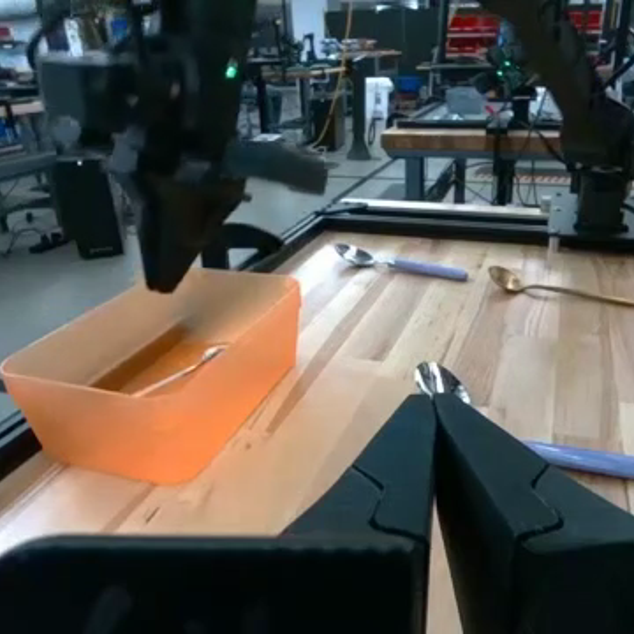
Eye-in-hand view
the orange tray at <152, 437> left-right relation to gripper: left
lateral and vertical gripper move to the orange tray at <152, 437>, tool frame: left by 0.14 metres, then down by 0.11 metres
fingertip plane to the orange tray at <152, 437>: 0.18 metres
